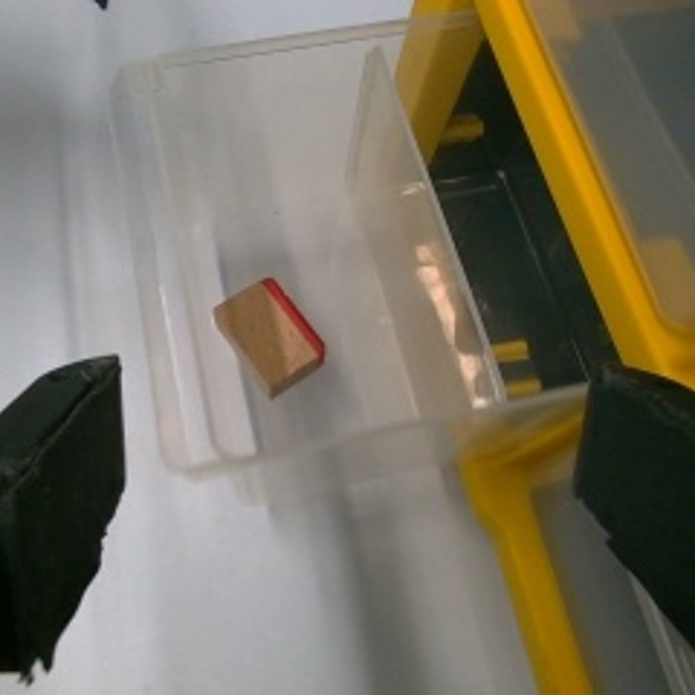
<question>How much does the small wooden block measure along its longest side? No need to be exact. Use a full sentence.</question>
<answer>Lengthwise, the small wooden block comes in at around 0.04 m.</answer>
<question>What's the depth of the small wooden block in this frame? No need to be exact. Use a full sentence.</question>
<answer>Relative to the camera, the small wooden block sits at a depth of 0.22 m.</answer>
